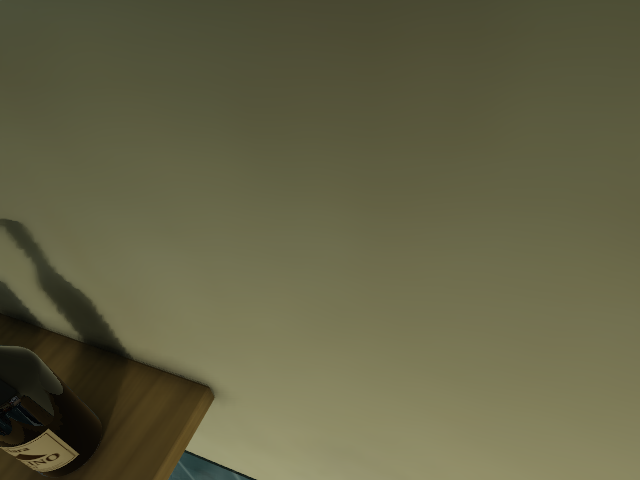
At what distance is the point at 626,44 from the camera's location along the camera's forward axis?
0.142 metres

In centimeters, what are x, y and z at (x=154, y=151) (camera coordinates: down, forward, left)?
(-5.4, 26.4, 10.2)

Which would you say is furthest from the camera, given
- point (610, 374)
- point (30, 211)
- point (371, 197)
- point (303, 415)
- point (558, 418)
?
point (303, 415)

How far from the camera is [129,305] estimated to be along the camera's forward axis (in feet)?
1.425

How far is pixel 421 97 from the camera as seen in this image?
0.590ft

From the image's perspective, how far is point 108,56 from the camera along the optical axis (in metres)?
0.226

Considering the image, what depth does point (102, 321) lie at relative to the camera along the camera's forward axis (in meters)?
0.493

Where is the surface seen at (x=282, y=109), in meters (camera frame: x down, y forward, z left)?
(-0.064, 0.209, 0.018)

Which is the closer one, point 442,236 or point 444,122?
point 444,122

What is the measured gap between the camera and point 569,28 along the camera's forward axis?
0.145 metres

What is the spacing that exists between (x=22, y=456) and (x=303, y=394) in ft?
0.871

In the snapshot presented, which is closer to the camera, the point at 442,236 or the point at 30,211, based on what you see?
the point at 442,236

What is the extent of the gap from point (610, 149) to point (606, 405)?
0.609 feet

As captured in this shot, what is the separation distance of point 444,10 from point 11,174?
0.351 metres

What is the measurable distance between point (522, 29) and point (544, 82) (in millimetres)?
22

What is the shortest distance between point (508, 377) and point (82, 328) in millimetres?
490

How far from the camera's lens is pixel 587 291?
216 millimetres

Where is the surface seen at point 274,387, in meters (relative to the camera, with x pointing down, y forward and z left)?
(0.151, 0.440, 0.047)

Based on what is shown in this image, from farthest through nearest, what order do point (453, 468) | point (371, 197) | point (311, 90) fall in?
point (453, 468), point (371, 197), point (311, 90)

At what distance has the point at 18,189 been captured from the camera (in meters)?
0.357

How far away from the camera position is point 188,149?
25.2 centimetres

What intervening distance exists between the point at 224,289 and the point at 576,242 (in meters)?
0.247

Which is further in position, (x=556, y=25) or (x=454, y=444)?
(x=454, y=444)
